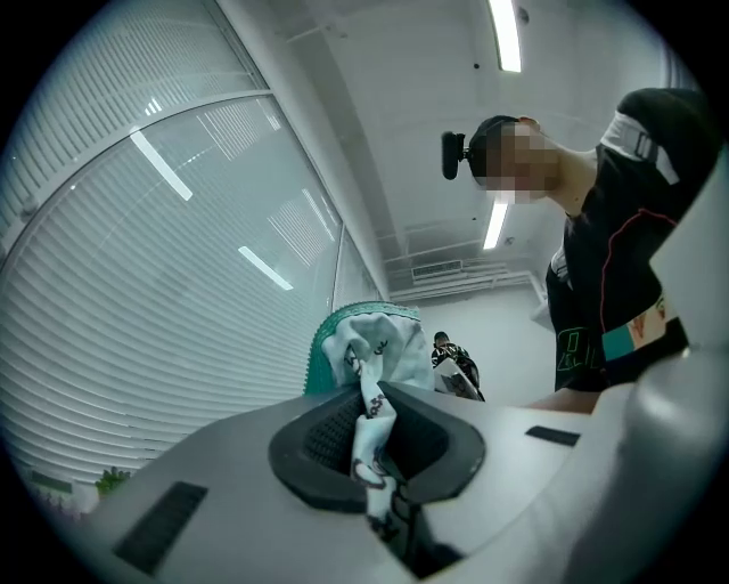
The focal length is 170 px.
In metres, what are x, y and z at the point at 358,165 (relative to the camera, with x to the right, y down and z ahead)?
(-0.114, -1.614, 1.853)

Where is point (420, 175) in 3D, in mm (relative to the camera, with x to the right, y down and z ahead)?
(680, -1528, 1879)

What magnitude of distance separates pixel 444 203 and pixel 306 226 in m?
2.197

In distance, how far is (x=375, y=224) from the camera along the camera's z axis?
257.2 cm

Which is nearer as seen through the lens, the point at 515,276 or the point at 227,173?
the point at 227,173

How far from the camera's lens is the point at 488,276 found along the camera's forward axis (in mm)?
2709

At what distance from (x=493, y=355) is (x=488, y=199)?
2511 millimetres

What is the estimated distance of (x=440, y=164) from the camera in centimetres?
174.6

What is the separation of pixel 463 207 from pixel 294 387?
290.4cm

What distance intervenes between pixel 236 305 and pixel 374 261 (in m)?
1.984

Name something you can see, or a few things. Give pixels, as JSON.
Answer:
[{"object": "fabric", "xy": [370, 362]}]

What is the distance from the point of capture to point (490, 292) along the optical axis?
3011 mm

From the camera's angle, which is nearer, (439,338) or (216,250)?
(216,250)

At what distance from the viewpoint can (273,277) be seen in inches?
23.75

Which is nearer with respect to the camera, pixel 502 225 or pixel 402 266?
pixel 502 225

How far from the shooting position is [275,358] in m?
0.539

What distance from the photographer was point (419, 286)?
9.965ft

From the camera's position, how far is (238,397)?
0.374 metres
